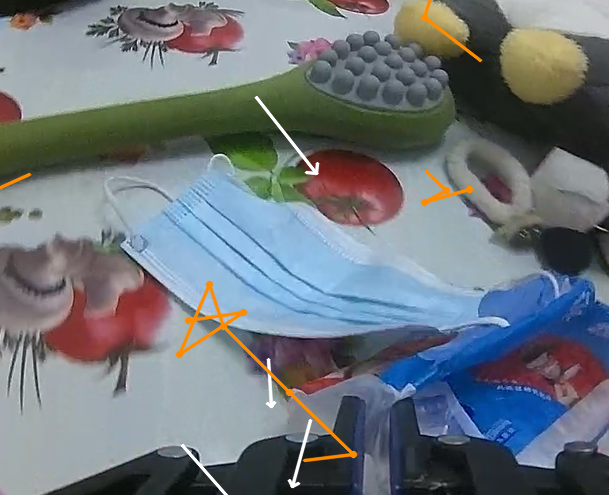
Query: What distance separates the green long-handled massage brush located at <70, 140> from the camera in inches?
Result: 12.0 inches
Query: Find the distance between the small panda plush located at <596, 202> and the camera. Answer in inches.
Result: 13.0 inches
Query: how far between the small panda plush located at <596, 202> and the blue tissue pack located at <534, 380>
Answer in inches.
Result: 8.1 inches
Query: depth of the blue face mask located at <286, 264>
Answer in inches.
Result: 10.8 inches
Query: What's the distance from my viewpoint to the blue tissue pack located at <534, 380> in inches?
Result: 6.7 inches
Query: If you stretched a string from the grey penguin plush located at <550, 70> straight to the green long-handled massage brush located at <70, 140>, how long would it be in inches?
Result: 11.3 inches
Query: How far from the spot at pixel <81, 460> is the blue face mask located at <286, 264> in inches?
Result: 5.1 inches
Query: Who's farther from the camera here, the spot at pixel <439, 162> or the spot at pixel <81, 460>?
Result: The spot at pixel <439, 162>
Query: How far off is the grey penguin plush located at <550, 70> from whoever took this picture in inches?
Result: 12.7 inches
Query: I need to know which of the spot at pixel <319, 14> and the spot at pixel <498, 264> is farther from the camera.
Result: The spot at pixel <319, 14>
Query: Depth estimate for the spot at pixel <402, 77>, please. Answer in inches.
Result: 14.4 inches
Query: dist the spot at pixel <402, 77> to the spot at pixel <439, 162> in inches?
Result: 2.6 inches
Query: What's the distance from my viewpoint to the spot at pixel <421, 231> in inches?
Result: 13.5 inches
